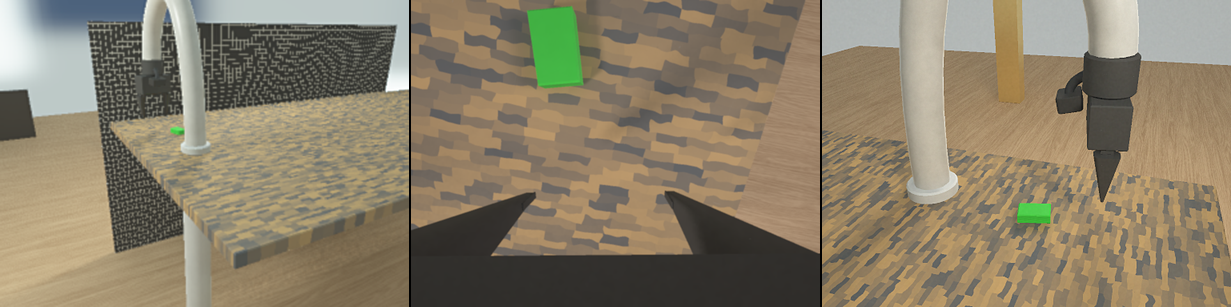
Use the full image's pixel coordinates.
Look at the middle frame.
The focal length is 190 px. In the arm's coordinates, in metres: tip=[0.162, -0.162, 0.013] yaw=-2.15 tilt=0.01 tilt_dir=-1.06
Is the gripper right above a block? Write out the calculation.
Block: at (555, 47)
Where the gripper would land: (604, 173)
Gap right in the image ≈ -0.032 m
Gap up in the image ≈ 0.102 m
Image right, in the arm's axes = (cos(yaw), sin(yaw)) = (cos(-2.15), sin(-2.15)) = (-0.547, -0.837)
Image up, in the arm's axes = (-sin(yaw), cos(yaw)) = (0.837, -0.547)
Move = gap right * image right + gap up * image up = -0.032 * (-0.547, -0.837) + 0.102 * (0.837, -0.547) = (0.103, -0.029) m
New position = tip + move = (0.162, -0.162) + (0.103, -0.029) = (0.265, -0.191) m
Length of the move = sqrt(0.103^2 + (-0.029)^2) = 0.107 m
Lined up (within 0.02 m)? 0.107 >= 0.02, so no
